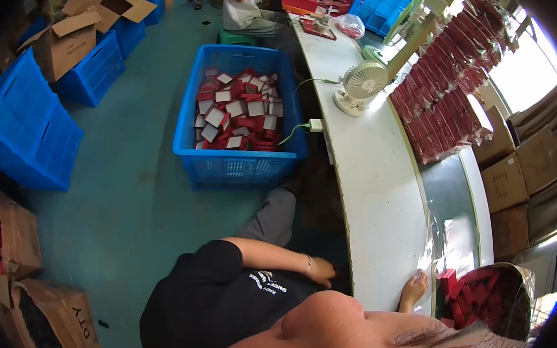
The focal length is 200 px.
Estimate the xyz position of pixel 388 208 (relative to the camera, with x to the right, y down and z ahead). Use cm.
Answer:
(36.6, 10.9, 58.8)

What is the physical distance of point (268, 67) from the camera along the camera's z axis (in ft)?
4.12

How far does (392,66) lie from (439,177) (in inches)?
23.52

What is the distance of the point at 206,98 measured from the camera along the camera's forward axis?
1.06 m

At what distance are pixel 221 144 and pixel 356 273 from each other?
889 millimetres

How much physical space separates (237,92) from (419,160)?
1.01 meters

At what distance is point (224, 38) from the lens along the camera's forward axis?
4.059 feet

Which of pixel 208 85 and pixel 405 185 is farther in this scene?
pixel 208 85

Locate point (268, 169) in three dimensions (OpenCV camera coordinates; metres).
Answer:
(-0.050, -0.022, 0.995)

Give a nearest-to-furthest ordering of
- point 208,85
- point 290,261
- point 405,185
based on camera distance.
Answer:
point 290,261 < point 405,185 < point 208,85

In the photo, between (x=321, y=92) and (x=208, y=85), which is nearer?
(x=321, y=92)

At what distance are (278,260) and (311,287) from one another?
179 mm

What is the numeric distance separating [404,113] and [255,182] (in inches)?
34.24

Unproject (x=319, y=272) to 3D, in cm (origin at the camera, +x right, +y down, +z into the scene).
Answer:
(11.7, 27.1, 50.2)

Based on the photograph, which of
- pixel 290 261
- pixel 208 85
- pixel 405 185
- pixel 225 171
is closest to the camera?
pixel 290 261

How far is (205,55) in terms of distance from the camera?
3.546ft

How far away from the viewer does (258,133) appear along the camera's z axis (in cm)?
114.1

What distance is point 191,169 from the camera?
3.017ft

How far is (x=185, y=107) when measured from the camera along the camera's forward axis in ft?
2.66

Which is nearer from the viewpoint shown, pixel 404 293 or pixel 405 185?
pixel 404 293

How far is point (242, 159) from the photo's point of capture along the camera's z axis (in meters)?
0.88

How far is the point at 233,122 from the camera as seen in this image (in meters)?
1.09

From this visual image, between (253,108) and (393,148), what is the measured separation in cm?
76.1
